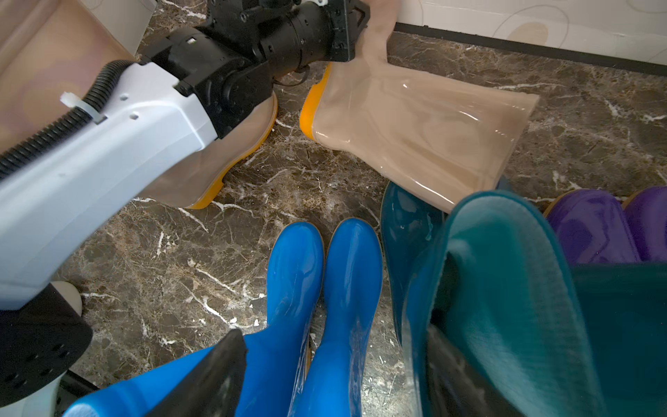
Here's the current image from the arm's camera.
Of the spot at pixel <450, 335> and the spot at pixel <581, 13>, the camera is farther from the spot at pixel <581, 13>.
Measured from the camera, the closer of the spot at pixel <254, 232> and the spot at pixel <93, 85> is the spot at pixel <93, 85>.
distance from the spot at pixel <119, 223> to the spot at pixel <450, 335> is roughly 55.5 centimetres
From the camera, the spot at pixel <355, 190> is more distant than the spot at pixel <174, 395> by 31.5 centimetres.
